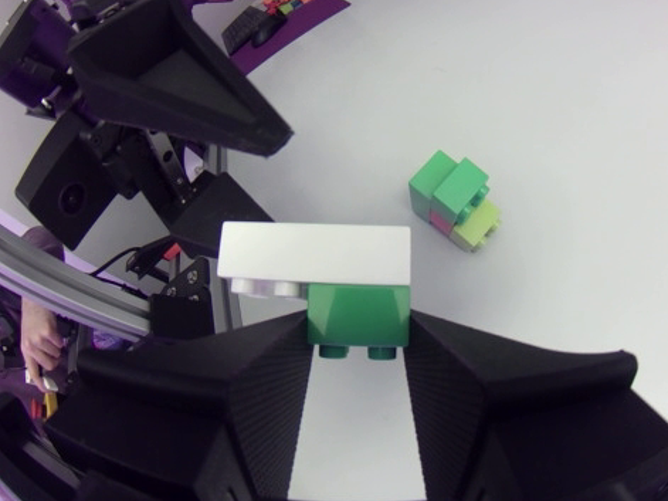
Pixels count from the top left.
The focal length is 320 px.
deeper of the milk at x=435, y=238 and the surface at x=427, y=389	Not in frame
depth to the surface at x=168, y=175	14.9 centimetres
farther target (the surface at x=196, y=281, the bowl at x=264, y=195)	Not found
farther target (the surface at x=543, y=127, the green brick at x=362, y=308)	The surface at x=543, y=127
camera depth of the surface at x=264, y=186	38.8 centimetres
